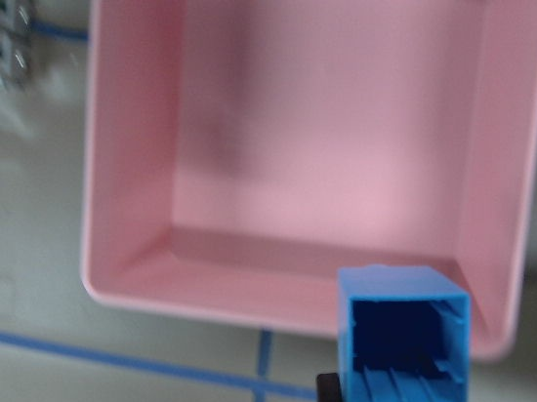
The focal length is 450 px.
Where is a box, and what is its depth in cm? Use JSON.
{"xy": [292, 145], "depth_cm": 34.4}
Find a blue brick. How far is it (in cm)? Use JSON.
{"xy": [403, 341], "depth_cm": 17.0}
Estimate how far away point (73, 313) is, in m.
0.376
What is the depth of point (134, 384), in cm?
37.6
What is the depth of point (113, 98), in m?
0.276
